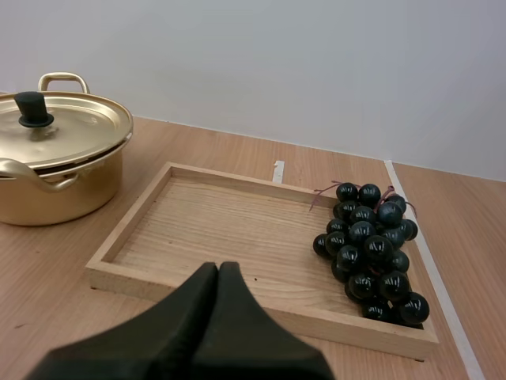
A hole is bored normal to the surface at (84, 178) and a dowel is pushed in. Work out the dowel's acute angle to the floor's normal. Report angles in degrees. 75
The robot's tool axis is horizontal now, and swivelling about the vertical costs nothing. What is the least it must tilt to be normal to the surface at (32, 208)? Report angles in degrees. 11
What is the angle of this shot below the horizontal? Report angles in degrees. 36
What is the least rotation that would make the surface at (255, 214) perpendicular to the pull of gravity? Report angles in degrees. 1
